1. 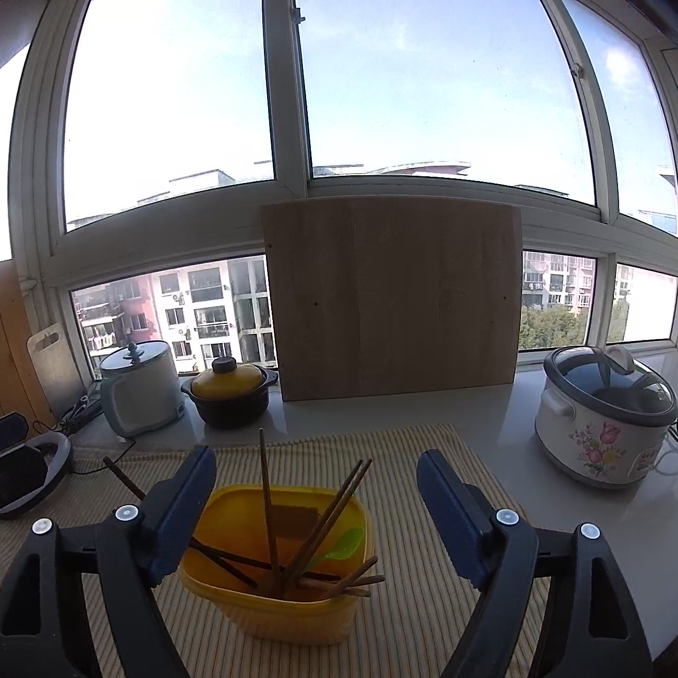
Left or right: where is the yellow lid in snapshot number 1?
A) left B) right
A
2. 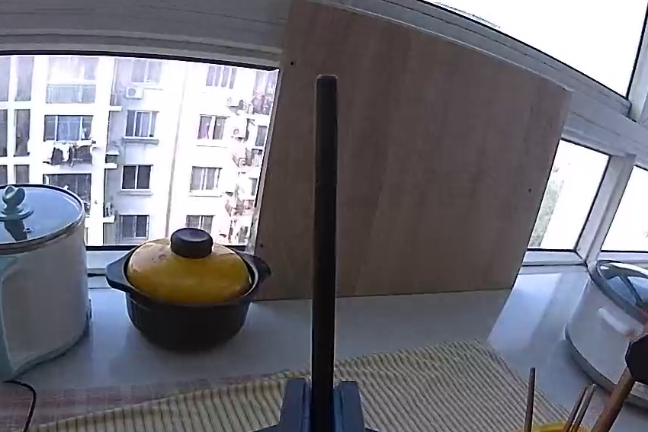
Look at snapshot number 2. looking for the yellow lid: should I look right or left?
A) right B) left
B
